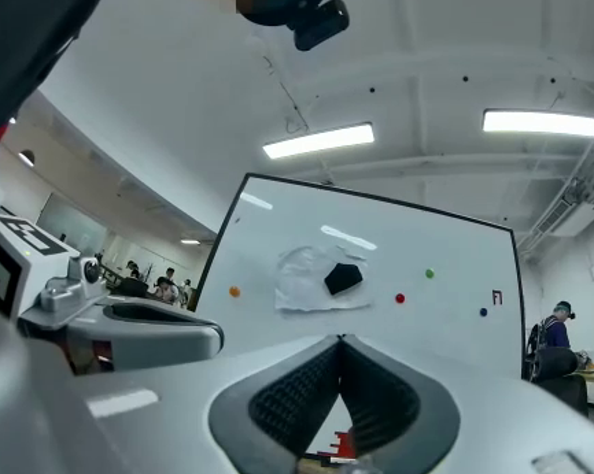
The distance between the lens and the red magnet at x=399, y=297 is 0.59 metres.
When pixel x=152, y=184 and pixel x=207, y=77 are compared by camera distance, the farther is pixel x=152, y=184.
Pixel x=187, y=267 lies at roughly 5.86 metres from the camera.
